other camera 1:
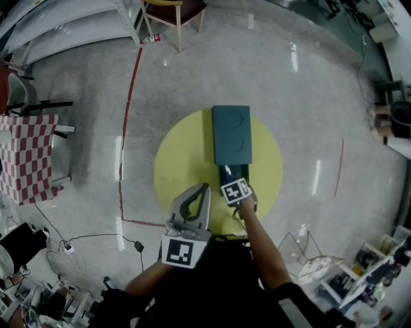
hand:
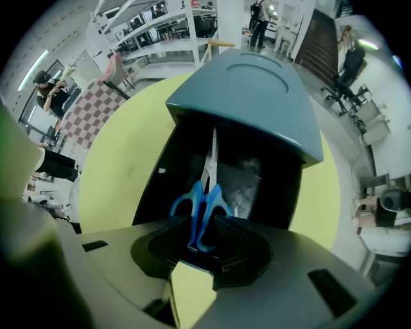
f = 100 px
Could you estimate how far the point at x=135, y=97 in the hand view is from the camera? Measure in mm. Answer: 169
